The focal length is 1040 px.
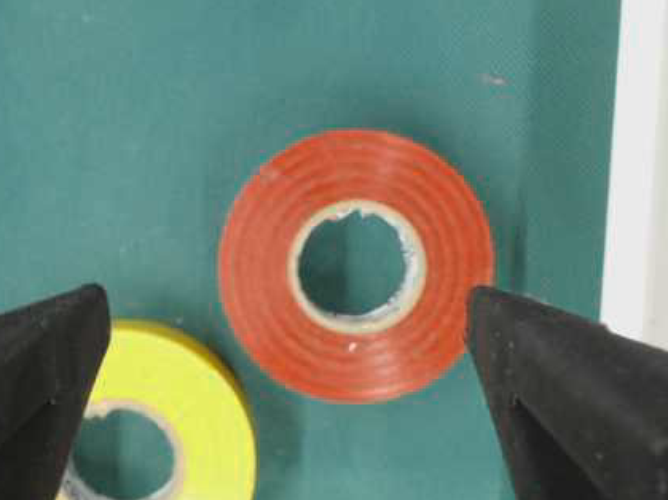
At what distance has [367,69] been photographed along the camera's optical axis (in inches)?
11.02

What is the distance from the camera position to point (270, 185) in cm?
26.5

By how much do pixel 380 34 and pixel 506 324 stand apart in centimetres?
16.2

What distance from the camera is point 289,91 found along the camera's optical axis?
27.9 centimetres

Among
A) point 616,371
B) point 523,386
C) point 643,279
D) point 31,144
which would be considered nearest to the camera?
point 616,371

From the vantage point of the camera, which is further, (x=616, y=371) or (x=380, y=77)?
(x=380, y=77)

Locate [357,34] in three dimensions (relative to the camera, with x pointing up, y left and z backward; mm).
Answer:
(58, -6, -279)

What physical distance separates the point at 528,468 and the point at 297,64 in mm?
172

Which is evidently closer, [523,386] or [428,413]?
[523,386]

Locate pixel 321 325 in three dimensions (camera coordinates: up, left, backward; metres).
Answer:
(-0.020, 0.003, -0.271)

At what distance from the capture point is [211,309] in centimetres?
28.4

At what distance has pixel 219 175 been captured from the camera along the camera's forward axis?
0.280 metres

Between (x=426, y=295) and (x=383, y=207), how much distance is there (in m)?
0.026

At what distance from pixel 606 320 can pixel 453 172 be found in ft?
0.176

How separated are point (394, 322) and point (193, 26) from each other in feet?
0.312

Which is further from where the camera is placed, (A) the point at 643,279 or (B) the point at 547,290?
(B) the point at 547,290

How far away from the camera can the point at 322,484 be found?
0.292 m

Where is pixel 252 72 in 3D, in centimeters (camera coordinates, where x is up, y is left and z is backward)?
(4.8, 2.2, -27.8)

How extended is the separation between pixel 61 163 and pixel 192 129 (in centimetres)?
3.6

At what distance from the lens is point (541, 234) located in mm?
289

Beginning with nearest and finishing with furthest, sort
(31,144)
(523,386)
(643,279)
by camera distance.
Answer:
1. (523,386)
2. (643,279)
3. (31,144)

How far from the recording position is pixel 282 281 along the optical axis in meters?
0.268

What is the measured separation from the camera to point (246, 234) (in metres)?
0.267
